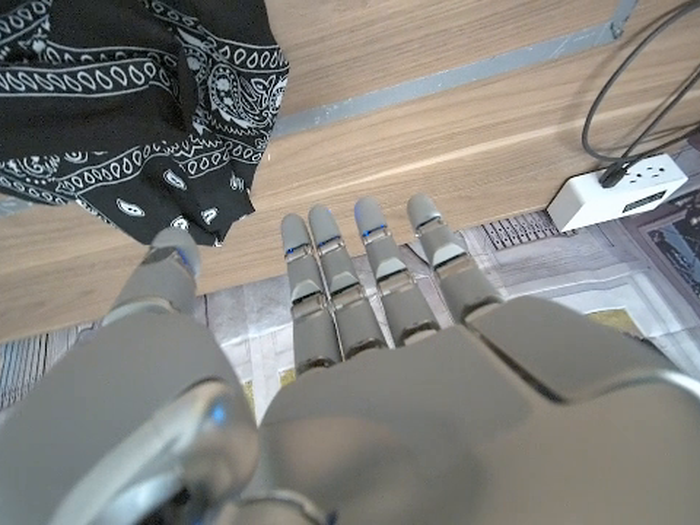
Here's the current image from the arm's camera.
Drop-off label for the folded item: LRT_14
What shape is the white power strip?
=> A rectangular box
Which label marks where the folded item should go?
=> The folded item should go to LRT_14.
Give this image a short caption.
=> Robot hand reaching near a bandana
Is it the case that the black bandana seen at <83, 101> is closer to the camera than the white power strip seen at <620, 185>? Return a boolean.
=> true
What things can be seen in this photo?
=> A patterned black bandana, a white power strip with a dark cable, a wooden surface and a grey robotic hand are in view.
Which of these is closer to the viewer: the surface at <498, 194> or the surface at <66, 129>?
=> the surface at <66, 129>
